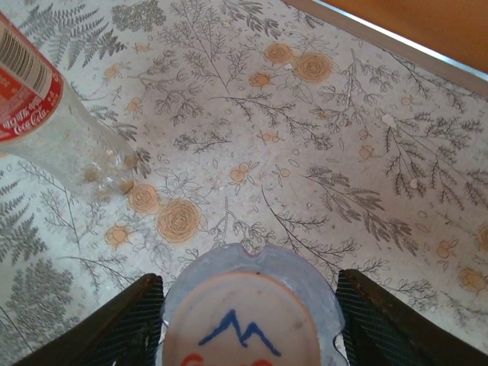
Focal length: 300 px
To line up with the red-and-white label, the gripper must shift left.
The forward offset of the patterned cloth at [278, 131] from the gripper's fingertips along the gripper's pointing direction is 20 centimetres.
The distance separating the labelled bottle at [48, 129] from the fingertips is 15 centimetres.
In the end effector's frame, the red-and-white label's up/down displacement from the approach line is 5 centimetres up.
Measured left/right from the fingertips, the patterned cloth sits 3 centimetres to the right.
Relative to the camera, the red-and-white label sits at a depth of 15 centimetres.
